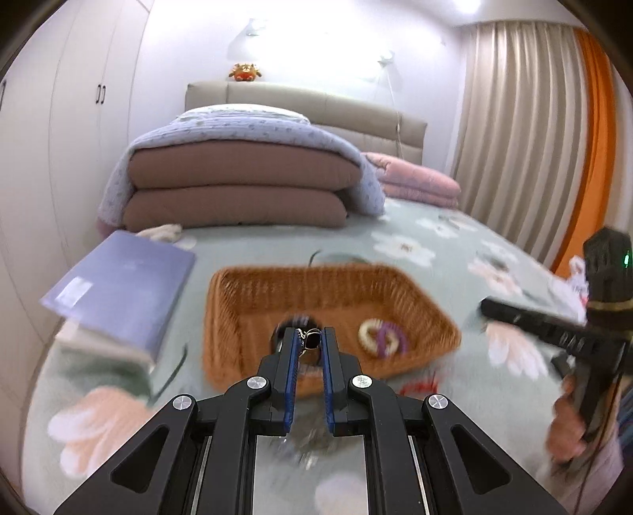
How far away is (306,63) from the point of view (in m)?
1.35

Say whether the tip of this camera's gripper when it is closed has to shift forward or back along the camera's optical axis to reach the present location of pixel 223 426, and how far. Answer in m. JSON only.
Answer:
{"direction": "back", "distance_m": 0.077}

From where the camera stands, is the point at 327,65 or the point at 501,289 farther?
the point at 327,65

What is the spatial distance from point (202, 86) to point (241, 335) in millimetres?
1680

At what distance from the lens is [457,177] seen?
1930 millimetres

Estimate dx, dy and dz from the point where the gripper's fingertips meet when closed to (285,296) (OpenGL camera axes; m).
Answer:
(-0.036, -0.001, -0.209)

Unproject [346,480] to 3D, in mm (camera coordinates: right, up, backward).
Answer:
(32, -189, -160)

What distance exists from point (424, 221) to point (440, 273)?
0.51 metres

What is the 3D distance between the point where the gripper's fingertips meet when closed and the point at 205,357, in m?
0.12

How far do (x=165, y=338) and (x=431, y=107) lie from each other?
2.54 meters

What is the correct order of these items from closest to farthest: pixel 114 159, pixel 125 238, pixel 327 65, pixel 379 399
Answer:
pixel 379 399 < pixel 125 238 < pixel 114 159 < pixel 327 65

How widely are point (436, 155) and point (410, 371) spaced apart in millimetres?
2389

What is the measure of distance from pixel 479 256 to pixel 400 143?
140.1 centimetres

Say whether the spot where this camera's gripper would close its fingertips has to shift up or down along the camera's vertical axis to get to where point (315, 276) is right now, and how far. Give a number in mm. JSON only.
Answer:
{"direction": "up", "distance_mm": 27}

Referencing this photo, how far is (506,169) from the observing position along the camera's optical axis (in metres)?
1.35

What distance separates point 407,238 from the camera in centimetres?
72.1

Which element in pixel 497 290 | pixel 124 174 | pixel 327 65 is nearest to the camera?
pixel 124 174

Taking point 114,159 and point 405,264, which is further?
point 114,159

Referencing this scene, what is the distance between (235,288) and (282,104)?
153.7cm

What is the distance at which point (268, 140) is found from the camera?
1.780ft

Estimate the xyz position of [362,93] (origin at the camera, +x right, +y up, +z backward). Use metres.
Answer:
(0.409, 1.437, -1.565)

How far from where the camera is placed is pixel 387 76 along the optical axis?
1.50 meters

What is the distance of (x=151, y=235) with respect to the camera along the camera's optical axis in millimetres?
414

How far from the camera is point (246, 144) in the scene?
1.726 feet

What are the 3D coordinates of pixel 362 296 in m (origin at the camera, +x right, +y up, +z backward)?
(0.080, -0.040, -0.379)

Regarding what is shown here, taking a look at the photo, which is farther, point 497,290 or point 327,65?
point 327,65

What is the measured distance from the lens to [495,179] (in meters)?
1.49
